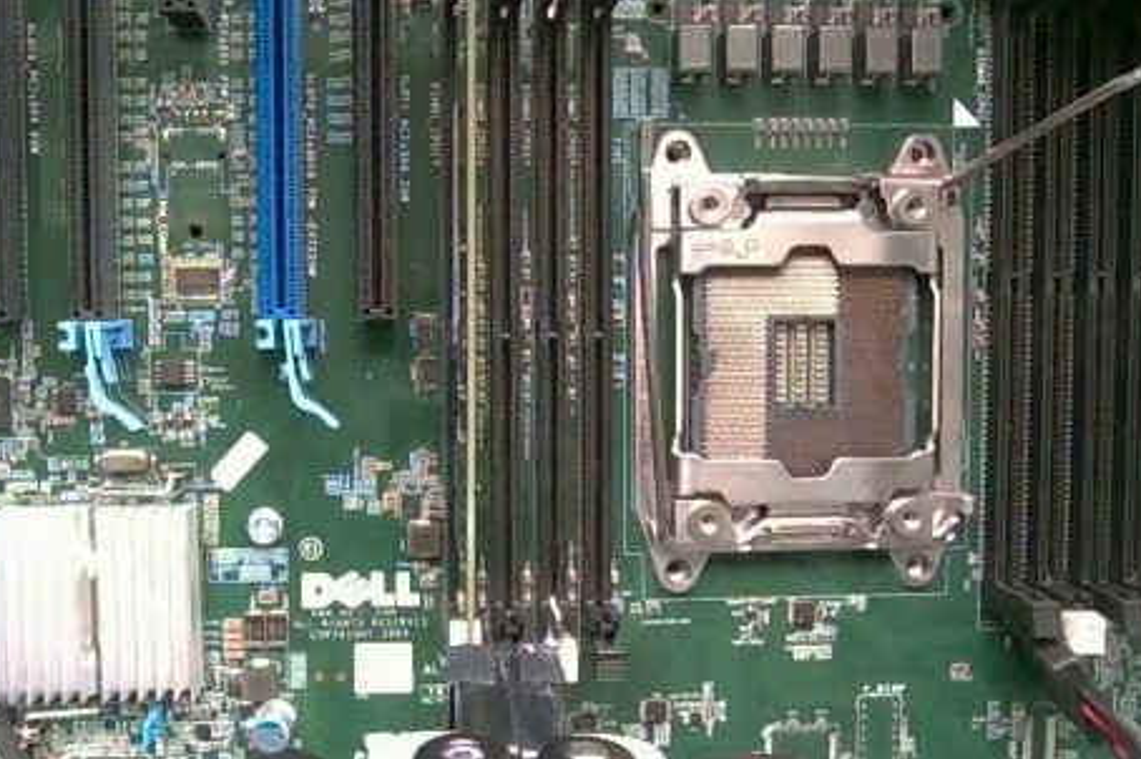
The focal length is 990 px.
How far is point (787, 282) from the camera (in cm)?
22.2
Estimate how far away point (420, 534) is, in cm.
22.2
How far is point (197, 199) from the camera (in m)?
0.219
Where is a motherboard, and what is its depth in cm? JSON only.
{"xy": [275, 513], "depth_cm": 22.2}
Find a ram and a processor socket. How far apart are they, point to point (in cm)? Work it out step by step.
Ram: at (473, 287), depth ≈ 21.8 cm
Processor socket: at (802, 363), depth ≈ 22.4 cm
Gap across the image ≈ 7.6 cm
Depth gap = 22.4 - 21.8 = 0.6 cm
Total distance = √(gap across the image² + depth gap²) = √(7.6² + 0.6²) = 7.6 cm
